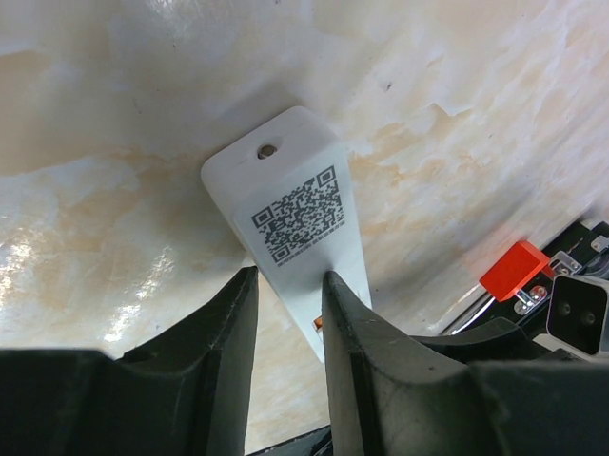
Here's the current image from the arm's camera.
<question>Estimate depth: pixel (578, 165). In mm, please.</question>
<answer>Depth: 300 mm.</answer>
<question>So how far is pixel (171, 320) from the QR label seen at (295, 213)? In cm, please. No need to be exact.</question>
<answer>I'd say 7 cm.</answer>
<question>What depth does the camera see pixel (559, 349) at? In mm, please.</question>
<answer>247 mm or so.</answer>
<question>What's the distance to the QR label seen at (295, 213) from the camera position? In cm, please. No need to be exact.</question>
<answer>It's 11 cm away.</answer>
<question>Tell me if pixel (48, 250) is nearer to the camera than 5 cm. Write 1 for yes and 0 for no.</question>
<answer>0</answer>
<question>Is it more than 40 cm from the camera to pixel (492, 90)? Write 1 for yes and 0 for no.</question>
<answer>0</answer>
